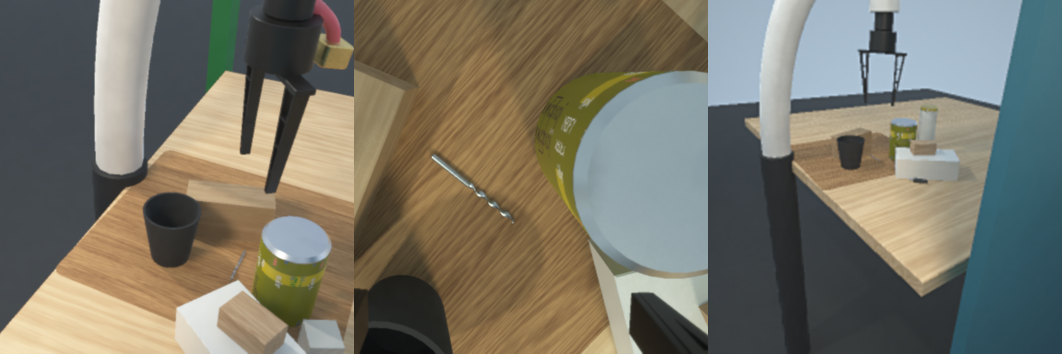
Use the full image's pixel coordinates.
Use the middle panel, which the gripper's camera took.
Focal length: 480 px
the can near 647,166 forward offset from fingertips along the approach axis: 4.2 centimeters.
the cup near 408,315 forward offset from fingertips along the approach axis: 9.3 centimeters.
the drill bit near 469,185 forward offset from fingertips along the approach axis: 15.0 centimeters.
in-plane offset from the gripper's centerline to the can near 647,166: Right 5.3 centimeters / up 3.1 centimeters.
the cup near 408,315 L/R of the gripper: Left.
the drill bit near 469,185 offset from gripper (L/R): Left 0.6 centimeters.
